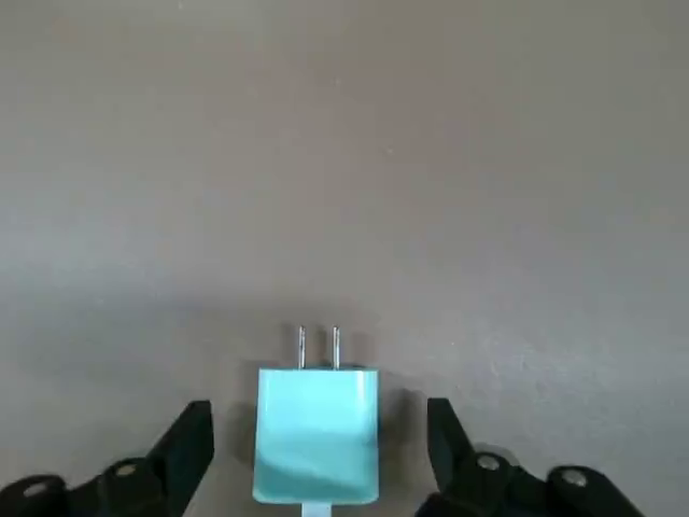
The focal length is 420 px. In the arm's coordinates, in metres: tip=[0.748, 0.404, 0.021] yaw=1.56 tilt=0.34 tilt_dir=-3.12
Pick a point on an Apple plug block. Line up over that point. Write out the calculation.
Apple plug block: at (318, 441)
Going straight down, the gripper lands at: (323, 406)
Gap right in the picture ≈ -0.001 m
Gap up in the picture ≈ -0.010 m
Picture right, in the arm's axes = (cos(yaw), sin(yaw)) = (cos(1.56), sin(1.56)) = (0.011, 1.000)
Picture up, in the arm's axes = (-sin(yaw), cos(yaw)) = (-1.000, 0.011)
Move = gap right × picture right + gap up × picture up = -0.001 × (0.011, 1.000) + (-0.010) × (-1.000, 0.011) = (0.010, -0.001) m
Goal = tip + move = (0.748, 0.404) + (0.010, -0.001) = (0.758, 0.403) m
Distance to move = √(0.010² + (-0.001)²) = 0.010 m
Lined up already (within 0.02 m)? 0.010 < 0.02, so yes
